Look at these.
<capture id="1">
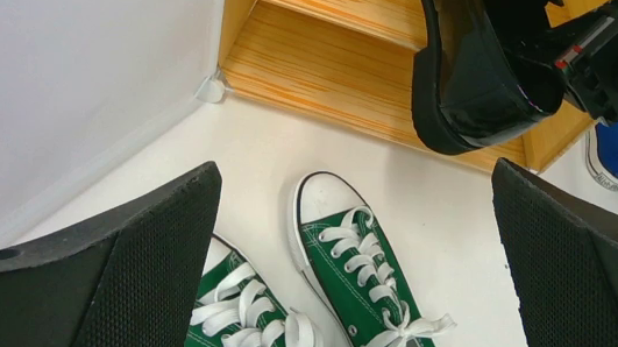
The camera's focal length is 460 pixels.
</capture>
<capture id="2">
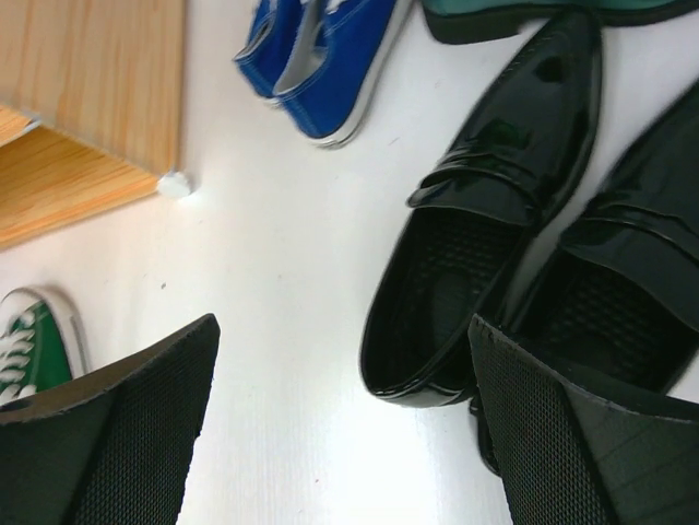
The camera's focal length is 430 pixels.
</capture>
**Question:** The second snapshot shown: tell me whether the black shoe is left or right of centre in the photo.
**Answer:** right

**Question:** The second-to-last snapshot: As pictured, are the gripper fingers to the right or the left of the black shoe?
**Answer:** left

